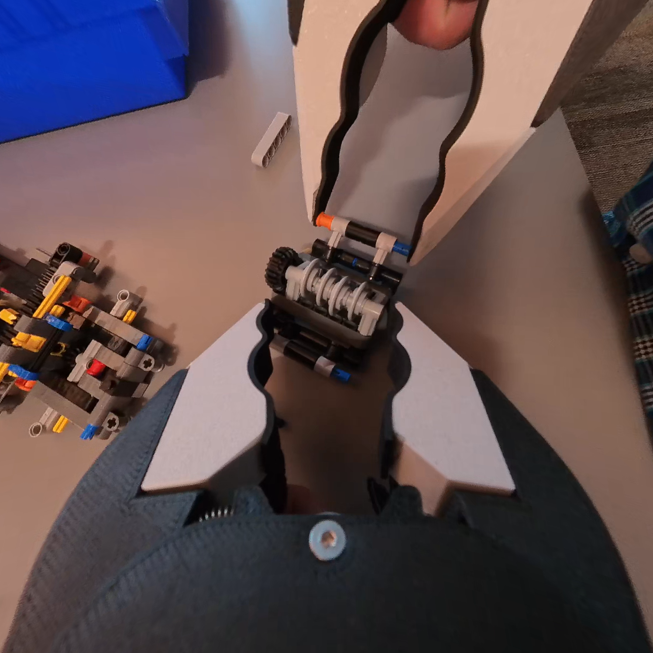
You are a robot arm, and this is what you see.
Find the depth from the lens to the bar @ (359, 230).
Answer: It's about 138mm away.
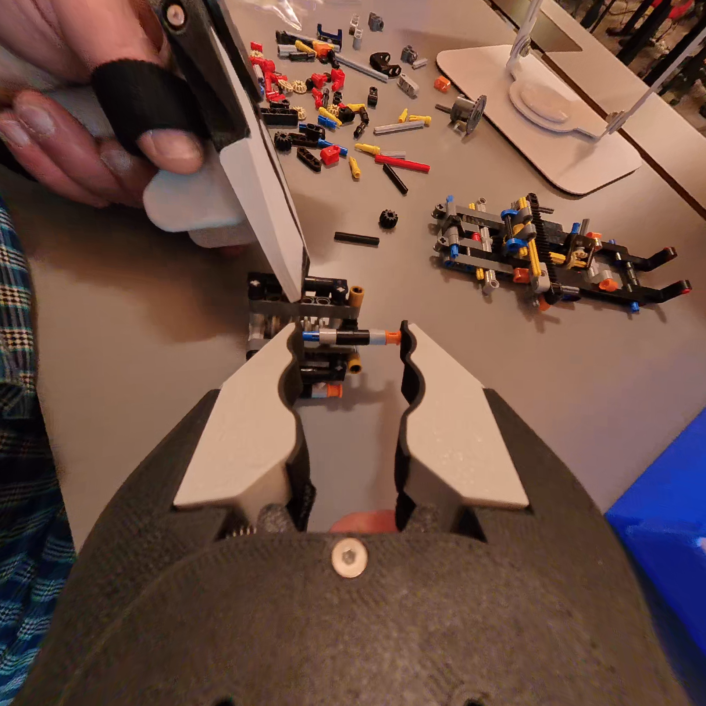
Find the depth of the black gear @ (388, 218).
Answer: It's about 210mm away.
